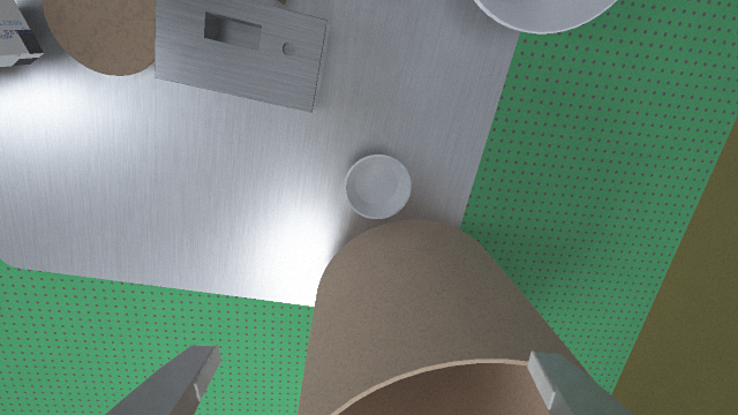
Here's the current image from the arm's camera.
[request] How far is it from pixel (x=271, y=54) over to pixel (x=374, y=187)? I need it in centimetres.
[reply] 14 cm
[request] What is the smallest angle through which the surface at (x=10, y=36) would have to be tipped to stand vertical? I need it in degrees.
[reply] 32°
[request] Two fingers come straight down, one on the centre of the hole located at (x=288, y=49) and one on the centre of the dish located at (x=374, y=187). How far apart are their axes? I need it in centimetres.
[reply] 13 cm
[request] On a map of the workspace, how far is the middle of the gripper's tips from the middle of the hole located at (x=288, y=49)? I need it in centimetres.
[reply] 11 cm
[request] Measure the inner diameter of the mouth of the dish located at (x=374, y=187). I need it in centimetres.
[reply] 6 cm
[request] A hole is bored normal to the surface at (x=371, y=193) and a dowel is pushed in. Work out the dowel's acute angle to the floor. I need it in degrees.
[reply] 90°
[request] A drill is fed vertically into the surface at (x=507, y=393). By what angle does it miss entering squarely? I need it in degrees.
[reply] 90°
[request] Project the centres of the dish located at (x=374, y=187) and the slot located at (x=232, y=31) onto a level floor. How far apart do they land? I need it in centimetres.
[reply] 16 cm
